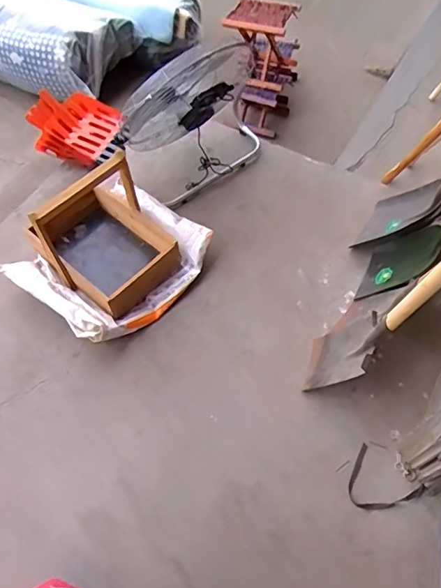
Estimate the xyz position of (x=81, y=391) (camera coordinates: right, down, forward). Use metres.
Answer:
(-0.434, 0.305, 1.513)

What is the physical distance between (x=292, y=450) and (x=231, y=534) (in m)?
0.281

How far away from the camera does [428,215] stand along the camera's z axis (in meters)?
1.489

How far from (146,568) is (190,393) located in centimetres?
48.9

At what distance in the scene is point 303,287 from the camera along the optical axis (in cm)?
164.8

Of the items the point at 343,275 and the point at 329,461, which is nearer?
the point at 329,461

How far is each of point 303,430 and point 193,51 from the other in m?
1.182

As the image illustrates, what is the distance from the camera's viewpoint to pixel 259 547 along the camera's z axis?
4.072ft

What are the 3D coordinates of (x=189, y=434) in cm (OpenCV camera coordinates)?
(-9.2, 41.6, 143.1)

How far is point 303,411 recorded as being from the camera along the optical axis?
144.5cm

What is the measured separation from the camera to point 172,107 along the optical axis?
1614mm

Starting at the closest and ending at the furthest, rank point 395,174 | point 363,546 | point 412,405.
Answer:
point 363,546 < point 412,405 < point 395,174

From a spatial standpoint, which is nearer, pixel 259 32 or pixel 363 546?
pixel 363 546

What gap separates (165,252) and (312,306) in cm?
51.7

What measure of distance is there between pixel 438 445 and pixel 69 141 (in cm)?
185.2

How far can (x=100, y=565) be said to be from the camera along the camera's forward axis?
1231 mm

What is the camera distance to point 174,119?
5.456 feet

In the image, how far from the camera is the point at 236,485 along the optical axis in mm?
1326

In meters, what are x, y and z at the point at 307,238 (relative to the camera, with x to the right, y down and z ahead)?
(0.311, -0.199, 1.732)

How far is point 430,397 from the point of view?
4.607ft

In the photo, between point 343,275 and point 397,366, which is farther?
point 343,275

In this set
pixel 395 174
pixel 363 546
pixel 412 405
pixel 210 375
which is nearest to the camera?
pixel 363 546

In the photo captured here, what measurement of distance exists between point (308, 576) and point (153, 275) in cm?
96.9
